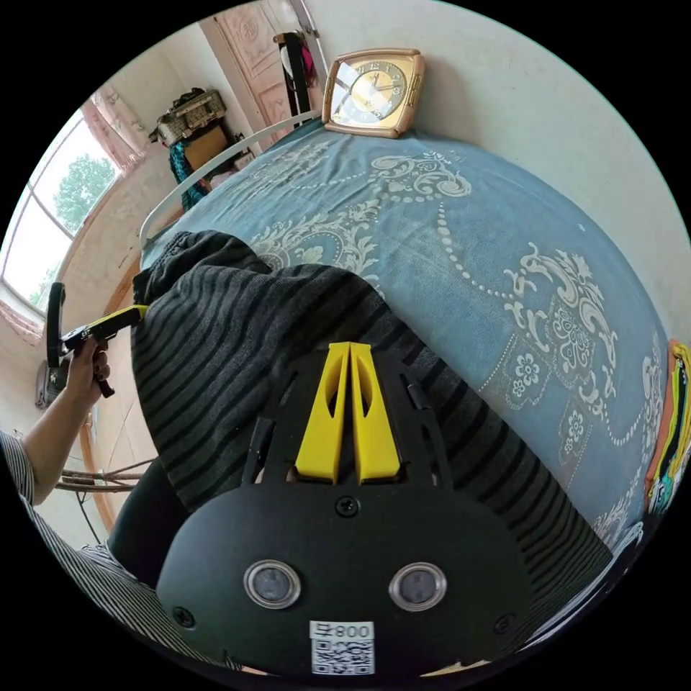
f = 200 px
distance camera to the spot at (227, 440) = 15.5 centimetres
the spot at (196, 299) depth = 20.7 centimetres
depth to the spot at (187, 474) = 14.4 centimetres
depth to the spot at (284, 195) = 29.4 centimetres
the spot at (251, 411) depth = 16.0 centimetres
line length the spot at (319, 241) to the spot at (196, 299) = 17.5 centimetres
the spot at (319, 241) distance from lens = 23.8 centimetres
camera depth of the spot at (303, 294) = 15.5 centimetres
